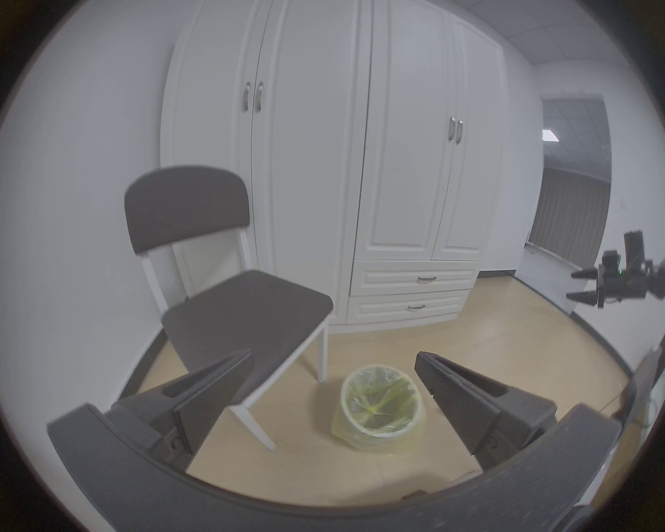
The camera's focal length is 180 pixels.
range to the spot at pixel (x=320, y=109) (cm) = 49.3
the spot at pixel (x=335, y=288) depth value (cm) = 81.3
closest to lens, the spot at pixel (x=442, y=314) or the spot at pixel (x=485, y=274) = spot at pixel (x=442, y=314)
